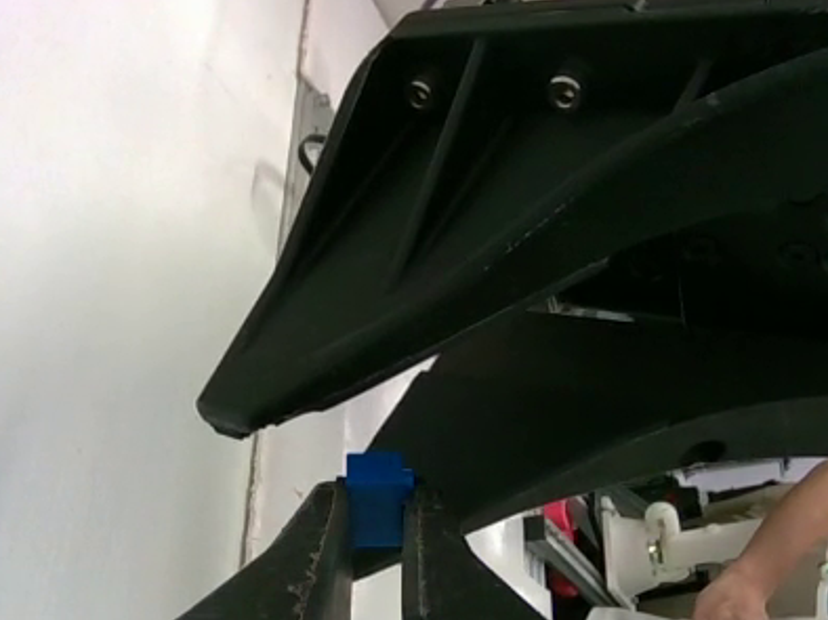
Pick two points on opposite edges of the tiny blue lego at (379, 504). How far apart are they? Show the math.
Real size ≈ 1.8 cm
Endpoints: (379, 452), (379, 547)
Size in the image = 547 - 452 = 95 px
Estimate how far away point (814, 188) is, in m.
0.119
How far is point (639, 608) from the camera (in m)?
1.193
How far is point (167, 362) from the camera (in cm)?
42.3
